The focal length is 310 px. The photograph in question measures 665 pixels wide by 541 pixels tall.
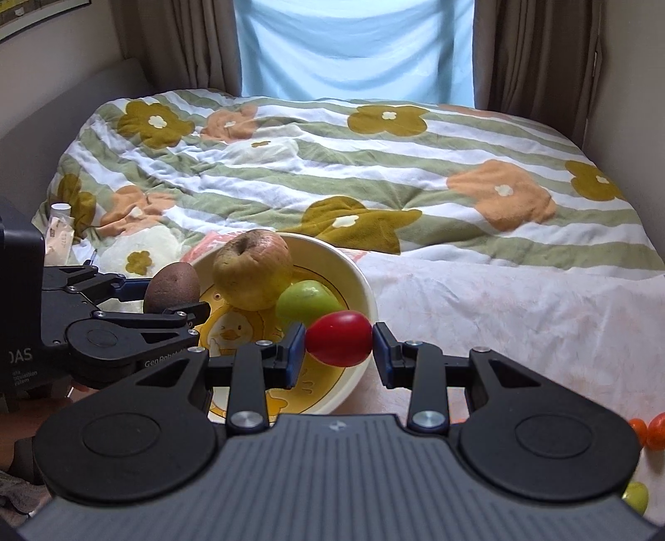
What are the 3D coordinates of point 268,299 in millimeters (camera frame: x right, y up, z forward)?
(-55, -35, 249)

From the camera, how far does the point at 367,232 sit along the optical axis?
0.595m

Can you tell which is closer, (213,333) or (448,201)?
(213,333)

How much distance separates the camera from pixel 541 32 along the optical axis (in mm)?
788

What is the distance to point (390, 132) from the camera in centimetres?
88.2

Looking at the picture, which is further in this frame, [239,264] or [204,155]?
[204,155]

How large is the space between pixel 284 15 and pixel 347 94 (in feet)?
1.671

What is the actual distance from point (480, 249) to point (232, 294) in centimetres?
49.5

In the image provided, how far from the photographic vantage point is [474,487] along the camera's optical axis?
36mm

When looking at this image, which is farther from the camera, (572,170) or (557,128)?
(557,128)

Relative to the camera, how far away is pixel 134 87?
1110mm

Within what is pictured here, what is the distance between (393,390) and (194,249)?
0.890 ft

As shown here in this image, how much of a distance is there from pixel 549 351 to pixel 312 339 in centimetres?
22.6

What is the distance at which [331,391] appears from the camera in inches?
8.13

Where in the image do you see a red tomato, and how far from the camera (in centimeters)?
(339, 338), 13.3 centimeters

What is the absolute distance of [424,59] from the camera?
1162mm

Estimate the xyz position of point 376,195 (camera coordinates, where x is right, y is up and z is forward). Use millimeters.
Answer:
(95, 140, 702)

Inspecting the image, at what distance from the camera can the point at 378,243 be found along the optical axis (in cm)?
58.4
